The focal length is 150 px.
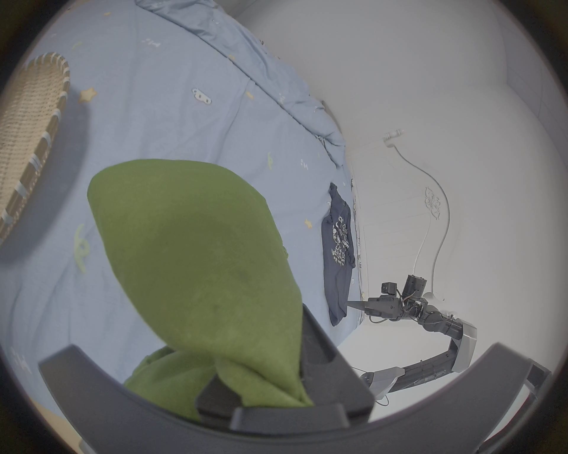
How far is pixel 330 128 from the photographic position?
0.75 metres

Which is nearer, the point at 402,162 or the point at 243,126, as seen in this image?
the point at 243,126

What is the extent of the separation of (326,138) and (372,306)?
2.815 feet

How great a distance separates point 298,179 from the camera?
490 mm

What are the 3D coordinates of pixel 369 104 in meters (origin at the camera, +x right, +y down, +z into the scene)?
(0.923, -1.331, 1.236)

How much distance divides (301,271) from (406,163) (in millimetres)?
1161

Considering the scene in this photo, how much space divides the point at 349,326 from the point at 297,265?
0.53 meters

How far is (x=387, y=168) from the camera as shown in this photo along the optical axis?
1.00 metres

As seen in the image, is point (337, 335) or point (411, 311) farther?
point (337, 335)

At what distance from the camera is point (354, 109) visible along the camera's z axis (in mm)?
1330

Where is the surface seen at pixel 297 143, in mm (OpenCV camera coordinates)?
(53, -327, 548)

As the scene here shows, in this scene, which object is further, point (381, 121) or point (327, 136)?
point (381, 121)

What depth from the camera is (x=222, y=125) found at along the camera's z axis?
283 mm

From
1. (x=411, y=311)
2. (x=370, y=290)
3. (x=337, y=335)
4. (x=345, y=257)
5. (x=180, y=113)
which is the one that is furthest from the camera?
(x=370, y=290)

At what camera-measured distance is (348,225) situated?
0.79 metres

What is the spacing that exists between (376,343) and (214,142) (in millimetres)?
1135

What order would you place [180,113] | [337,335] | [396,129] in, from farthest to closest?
[396,129] > [337,335] > [180,113]

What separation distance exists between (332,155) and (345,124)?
3.446ft

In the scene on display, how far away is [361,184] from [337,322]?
1.03m

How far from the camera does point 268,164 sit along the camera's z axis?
0.38 metres

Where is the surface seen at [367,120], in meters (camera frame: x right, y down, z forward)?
(0.850, -1.089, 1.231)

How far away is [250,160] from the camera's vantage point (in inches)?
13.14

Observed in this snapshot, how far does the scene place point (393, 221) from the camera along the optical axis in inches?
34.65
